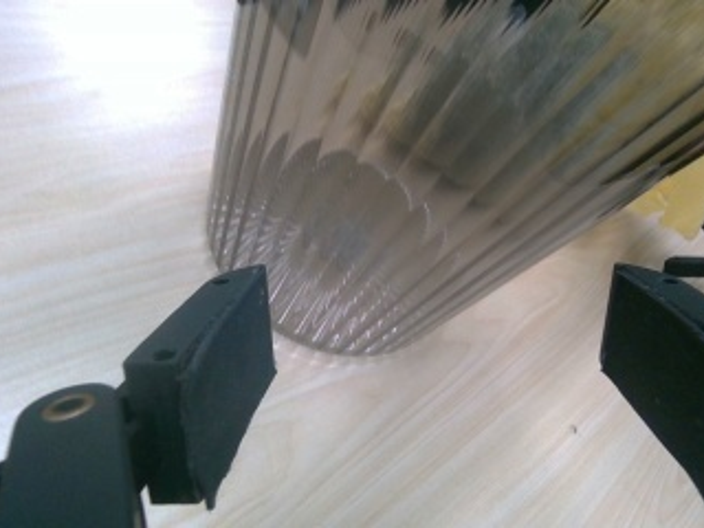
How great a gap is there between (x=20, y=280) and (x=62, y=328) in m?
0.031

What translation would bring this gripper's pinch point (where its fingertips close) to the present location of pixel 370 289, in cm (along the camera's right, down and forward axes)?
(-1.1, 0.4, 9.8)

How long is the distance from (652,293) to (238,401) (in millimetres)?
77

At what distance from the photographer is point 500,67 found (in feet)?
0.373

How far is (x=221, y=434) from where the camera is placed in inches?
3.11

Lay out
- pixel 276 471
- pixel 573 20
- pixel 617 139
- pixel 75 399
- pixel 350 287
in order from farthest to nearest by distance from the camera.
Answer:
pixel 276 471 → pixel 350 287 → pixel 617 139 → pixel 573 20 → pixel 75 399

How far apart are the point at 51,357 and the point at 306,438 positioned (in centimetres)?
12.2

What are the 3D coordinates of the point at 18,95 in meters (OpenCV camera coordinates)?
(-0.187, -0.095, 0.283)

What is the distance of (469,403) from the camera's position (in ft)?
0.967

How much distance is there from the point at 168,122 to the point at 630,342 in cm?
30.4

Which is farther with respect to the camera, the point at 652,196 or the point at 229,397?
the point at 652,196

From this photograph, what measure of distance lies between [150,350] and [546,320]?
1.130ft

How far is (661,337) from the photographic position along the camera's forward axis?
0.079m

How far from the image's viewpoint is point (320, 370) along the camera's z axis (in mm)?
268

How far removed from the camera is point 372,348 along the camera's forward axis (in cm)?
26.8

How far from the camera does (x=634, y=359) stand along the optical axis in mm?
87

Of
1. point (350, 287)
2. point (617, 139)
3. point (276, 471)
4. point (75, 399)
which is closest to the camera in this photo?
point (75, 399)

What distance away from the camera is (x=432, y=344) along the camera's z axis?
1.007ft

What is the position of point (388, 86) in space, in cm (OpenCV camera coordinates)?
(1.0, -4.9, 13.1)

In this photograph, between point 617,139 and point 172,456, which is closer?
point 172,456

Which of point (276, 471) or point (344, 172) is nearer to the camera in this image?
point (344, 172)

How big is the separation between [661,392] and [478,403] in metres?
0.229

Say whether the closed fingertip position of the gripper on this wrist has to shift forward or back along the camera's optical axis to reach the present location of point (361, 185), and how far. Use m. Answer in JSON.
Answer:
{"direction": "forward", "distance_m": 0.053}

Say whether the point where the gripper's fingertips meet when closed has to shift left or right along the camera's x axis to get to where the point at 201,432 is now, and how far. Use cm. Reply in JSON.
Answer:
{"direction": "left", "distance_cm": 4.1}

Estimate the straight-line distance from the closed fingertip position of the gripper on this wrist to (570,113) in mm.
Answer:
60

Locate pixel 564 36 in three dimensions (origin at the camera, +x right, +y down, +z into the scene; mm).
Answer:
(47, -51, 102)

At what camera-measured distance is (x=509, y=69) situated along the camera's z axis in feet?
0.371
